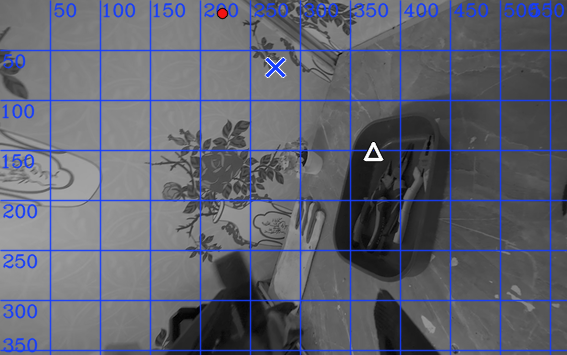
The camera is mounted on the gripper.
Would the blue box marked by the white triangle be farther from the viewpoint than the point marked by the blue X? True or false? False.
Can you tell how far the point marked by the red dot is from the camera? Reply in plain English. Judging by eye, the point marked by the red dot is 59.6 cm from the camera.
